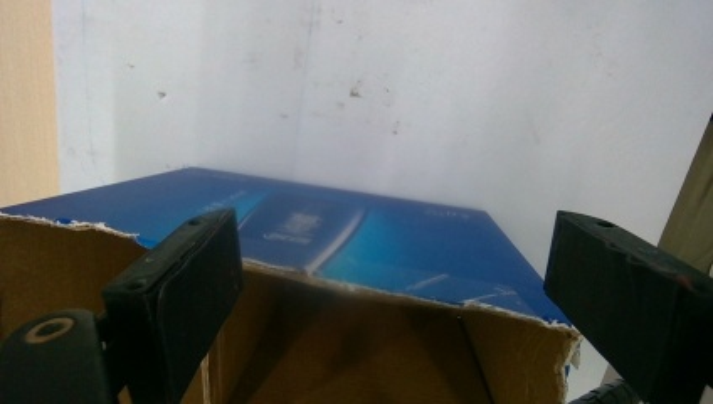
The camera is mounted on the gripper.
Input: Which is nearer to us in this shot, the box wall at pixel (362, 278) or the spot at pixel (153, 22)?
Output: The box wall at pixel (362, 278).
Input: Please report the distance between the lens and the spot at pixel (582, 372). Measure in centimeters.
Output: Approximately 31.5 centimeters.
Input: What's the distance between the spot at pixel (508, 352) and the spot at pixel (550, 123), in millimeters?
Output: Approximately 170 millimeters.
